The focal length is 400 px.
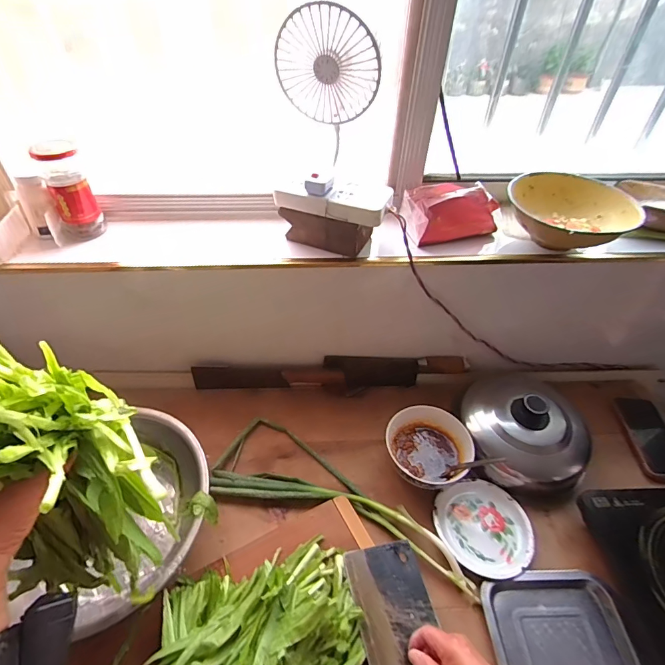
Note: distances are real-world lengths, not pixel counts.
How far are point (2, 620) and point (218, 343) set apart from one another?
625 millimetres

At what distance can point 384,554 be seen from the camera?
56.5 centimetres

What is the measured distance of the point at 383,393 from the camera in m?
0.799

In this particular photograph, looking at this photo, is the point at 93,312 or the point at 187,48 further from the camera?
the point at 93,312

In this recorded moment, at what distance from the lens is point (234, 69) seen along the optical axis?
0.740 metres

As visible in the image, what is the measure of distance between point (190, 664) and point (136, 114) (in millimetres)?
889

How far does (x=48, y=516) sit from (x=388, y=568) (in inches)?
16.55

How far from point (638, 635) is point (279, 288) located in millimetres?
755

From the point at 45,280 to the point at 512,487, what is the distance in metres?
0.901

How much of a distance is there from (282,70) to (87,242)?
1.367ft

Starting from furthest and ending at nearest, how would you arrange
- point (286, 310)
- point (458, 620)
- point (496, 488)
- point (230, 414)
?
point (286, 310)
point (230, 414)
point (496, 488)
point (458, 620)

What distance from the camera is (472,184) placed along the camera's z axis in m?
0.713

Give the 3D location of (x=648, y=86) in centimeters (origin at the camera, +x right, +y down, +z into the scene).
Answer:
(67.1, -52.1, 87.9)

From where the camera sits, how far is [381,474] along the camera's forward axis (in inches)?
27.33

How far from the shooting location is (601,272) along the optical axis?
1.124 meters

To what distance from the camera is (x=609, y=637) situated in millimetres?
548

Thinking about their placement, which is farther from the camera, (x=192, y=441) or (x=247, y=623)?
(x=192, y=441)

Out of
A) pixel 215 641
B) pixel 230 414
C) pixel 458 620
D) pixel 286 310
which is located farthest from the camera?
pixel 286 310

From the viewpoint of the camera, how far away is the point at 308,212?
2.035 ft

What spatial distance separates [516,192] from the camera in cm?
70.5

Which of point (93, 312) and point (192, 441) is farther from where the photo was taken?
point (93, 312)

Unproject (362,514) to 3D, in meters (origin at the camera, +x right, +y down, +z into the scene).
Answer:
(0.047, 0.287, 0.640)

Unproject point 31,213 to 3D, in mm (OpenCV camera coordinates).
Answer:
(-479, -189, 628)
